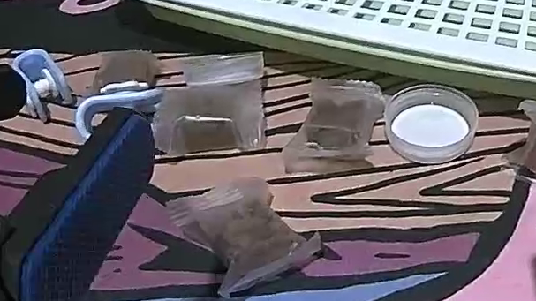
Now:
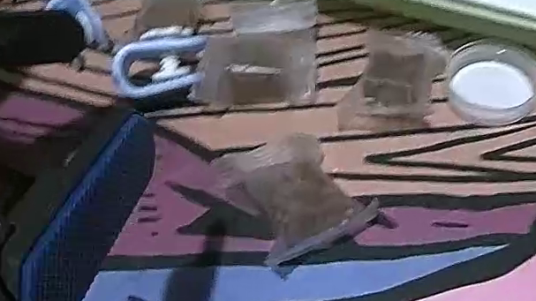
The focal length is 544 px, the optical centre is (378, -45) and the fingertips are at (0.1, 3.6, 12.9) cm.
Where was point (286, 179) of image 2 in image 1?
[237, 216]
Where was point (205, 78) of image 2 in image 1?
[161, 127]
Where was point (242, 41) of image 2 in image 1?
[195, 93]
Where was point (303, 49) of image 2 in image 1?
[252, 99]
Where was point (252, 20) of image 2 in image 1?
[204, 74]
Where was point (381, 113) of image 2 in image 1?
[324, 156]
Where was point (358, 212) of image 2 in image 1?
[302, 245]
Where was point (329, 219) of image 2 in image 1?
[276, 252]
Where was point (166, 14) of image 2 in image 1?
[124, 69]
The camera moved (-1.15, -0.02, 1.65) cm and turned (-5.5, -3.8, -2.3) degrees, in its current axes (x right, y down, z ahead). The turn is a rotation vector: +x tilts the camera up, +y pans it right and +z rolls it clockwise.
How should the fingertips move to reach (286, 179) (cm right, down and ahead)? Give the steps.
In image 1: (237, 216)
Lens distortion: too large to triangulate
Depth: about 16.7 cm
Right of the camera: about -3.0 cm
Down from the camera: about 7.4 cm
Offset = (right, down, depth) - fingertips = (-3.0, 7.4, 16.7) - (0.1, 3.6, 12.9) = (-3.1, 3.8, 3.8) cm
Would the fingertips close on that exact spot? no
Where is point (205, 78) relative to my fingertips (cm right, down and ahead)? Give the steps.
In image 1: (161, 127)
Lens distortion: too large to triangulate
Depth: about 20.5 cm
Right of the camera: about -6.9 cm
Down from the camera: about 4.9 cm
Offset = (right, down, depth) - fingertips = (-6.9, 4.9, 20.5) - (0.1, 3.6, 12.9) = (-7.0, 1.3, 7.6) cm
Would the fingertips close on that exact spot? no
